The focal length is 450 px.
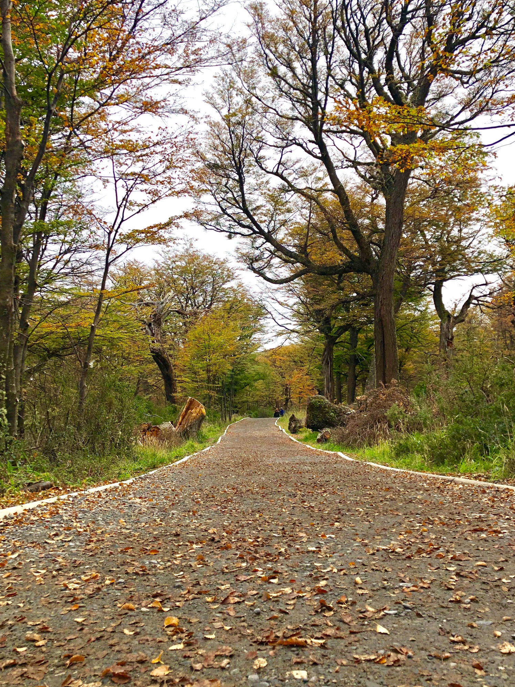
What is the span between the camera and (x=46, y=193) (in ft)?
32.6

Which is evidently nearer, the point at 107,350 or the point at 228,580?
the point at 228,580

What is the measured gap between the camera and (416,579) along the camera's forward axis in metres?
2.65

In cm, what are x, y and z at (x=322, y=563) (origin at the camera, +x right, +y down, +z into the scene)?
(43, 146, 302)

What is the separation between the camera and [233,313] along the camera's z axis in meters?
28.7

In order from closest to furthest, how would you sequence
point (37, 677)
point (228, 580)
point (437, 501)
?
point (37, 677) < point (228, 580) < point (437, 501)

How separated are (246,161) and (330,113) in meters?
5.63

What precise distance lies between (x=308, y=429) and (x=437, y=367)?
9885mm

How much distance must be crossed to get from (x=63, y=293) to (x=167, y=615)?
9388 mm

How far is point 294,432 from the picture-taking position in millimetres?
21268

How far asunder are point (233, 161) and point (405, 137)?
582 cm

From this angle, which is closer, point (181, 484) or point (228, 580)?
point (228, 580)

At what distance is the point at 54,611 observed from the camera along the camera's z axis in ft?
7.73

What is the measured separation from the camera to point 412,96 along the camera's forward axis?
1223 centimetres

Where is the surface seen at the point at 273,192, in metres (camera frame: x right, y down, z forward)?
(0.57, -5.47, 16.48)

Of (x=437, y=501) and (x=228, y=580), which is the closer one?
(x=228, y=580)

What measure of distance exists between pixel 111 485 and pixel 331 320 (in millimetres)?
17743

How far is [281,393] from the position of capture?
50556 millimetres

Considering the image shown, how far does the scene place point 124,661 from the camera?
1885 millimetres

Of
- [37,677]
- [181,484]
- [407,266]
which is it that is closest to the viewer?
[37,677]

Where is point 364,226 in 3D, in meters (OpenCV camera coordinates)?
(4.28, -4.70, 18.23)

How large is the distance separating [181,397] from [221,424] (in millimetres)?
4258

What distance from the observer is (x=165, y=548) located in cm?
343
